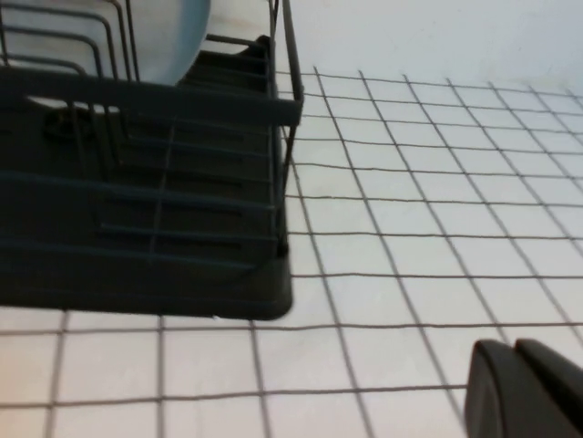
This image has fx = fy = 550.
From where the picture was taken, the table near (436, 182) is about 46.4 centimeters away.
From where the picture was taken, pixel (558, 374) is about 9.5 centimeters away.
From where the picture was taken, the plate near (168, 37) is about 43.0 centimeters away.
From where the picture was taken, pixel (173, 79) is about 43.9 centimeters away.
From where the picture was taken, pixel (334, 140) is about 48.6 centimeters away.
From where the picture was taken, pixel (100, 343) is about 29.8 centimeters away.
